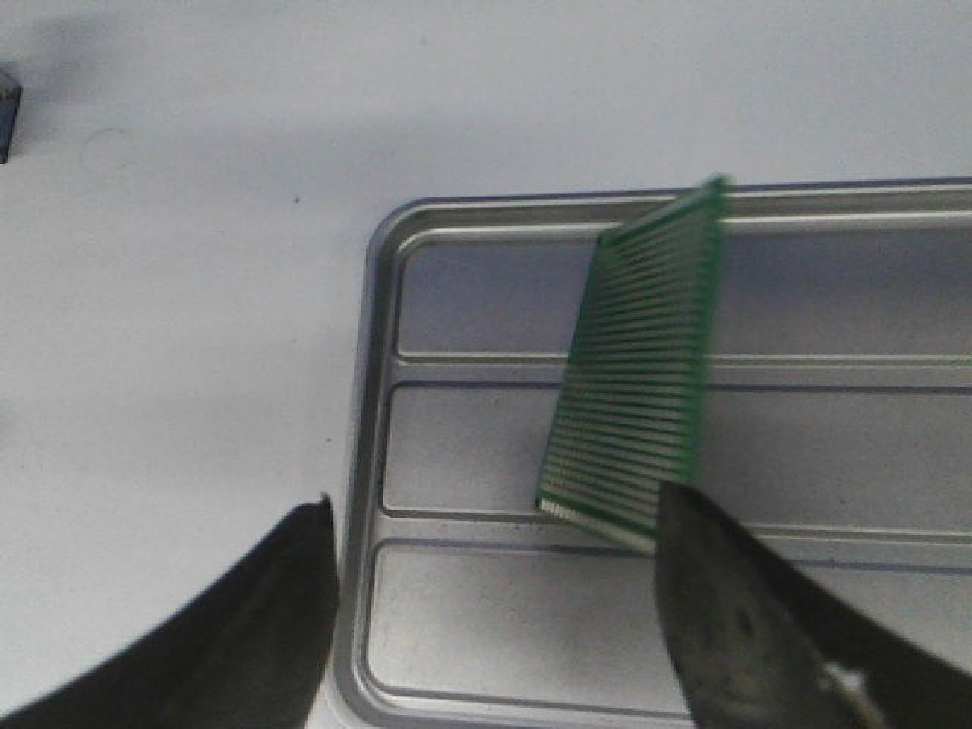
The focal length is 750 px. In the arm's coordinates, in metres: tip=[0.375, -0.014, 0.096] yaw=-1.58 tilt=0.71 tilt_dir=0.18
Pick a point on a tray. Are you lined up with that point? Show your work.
Tray: pixel (491, 615)
Going straight down, the gripper lands at: (554, 575)
Error right in the picture ≈ -0.017 m
Error up in the picture ≈ -0.009 m
Picture right, in the arm's axes = (cos(yaw), sin(yaw)) = (cos(-1.58), sin(-1.58)) = (-0.009, -1.000)
Picture up, in the arm's axes = (-sin(yaw), cos(yaw)) = (1.000, -0.009)
Move = error right × picture right + error up × picture up = -0.017 × (-0.009, -1.000) + (-0.009) × (1.000, -0.009) = (-0.009, 0.017) m
New position = tip + move = (0.375, -0.014) + (-0.009, 0.017) = (0.366, 0.003) m
Distance to move = √((-0.009)² + 0.017²) = 0.019 m
Lined up (within 0.02 m)? 0.019 < 0.02, so yes
